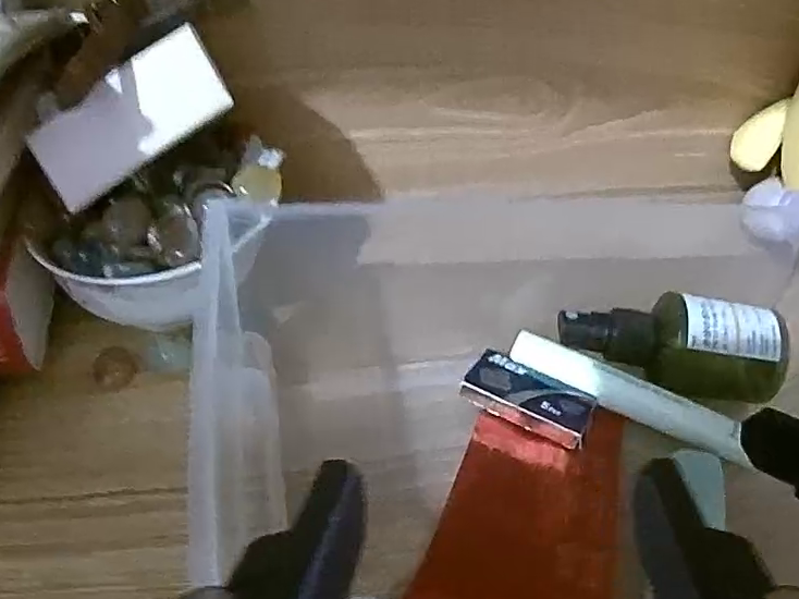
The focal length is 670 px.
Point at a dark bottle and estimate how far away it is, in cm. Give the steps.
Position in the image: (703, 347)
Opposite edges: (665, 386), (681, 293)
Apparent size = sqrt((681 - 665)^2 + (386 - 293)^2) = 94 px
Real size: about 3.7 cm
Distance from the camera = focal length * real size / apparent size = 670 * 3.7 / 94 = 26.4 cm
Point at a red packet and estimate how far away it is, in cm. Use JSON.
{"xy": [515, 579], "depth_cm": 17.4}
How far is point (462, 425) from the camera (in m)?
0.250
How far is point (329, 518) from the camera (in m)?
0.099
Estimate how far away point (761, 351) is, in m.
0.253
